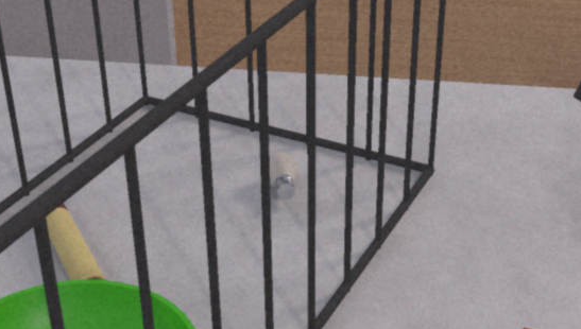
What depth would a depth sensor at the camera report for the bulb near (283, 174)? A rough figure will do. 65 centimetres
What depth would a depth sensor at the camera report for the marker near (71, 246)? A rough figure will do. 59 centimetres
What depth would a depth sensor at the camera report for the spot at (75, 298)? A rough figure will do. 53 centimetres
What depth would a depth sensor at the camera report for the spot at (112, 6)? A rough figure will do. 186 centimetres
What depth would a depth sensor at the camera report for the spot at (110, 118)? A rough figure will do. 73 centimetres
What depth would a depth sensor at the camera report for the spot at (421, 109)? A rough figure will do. 76 centimetres
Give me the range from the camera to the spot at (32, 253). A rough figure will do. 61 centimetres
